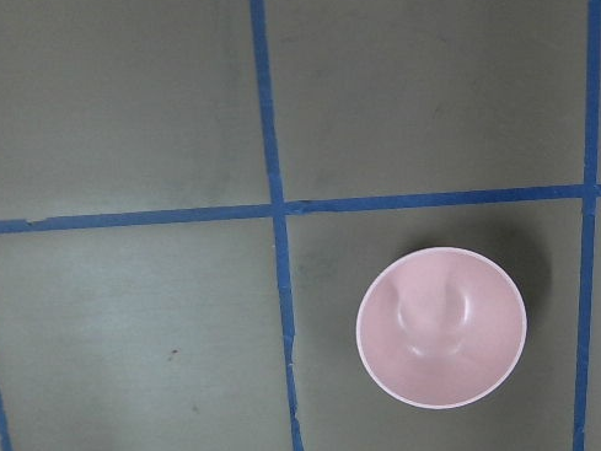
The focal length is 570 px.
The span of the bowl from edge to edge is 12cm.
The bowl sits 45cm from the camera.
